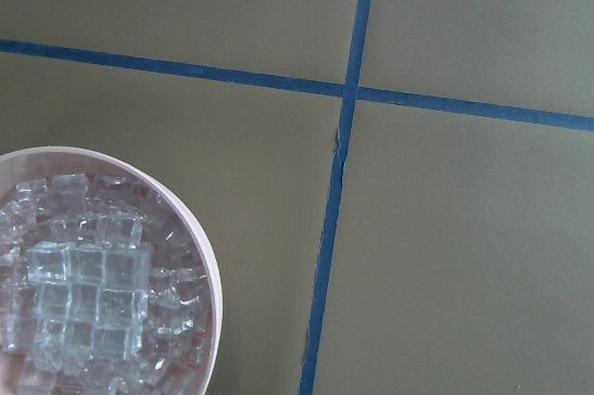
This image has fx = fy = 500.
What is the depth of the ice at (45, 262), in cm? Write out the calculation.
Real size: about 2.7 cm
Opposite edges: (28, 262), (68, 262)
Size in the image = 68 - 28 = 40 px
Depth = focal length * real size / size in the image = 500 * 2.7 / 40 = 33.8 cm
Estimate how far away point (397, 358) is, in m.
0.37
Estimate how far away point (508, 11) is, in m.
0.38
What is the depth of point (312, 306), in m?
0.38
